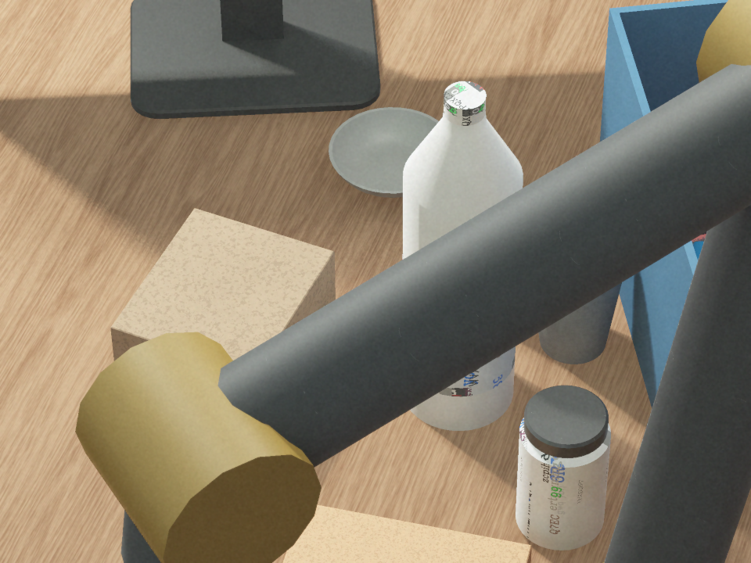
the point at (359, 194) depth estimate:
2.34 m
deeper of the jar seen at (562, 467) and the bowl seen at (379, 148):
The bowl
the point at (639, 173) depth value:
1.52 m
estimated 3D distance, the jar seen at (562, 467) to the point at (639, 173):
0.51 m
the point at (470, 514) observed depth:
2.09 m
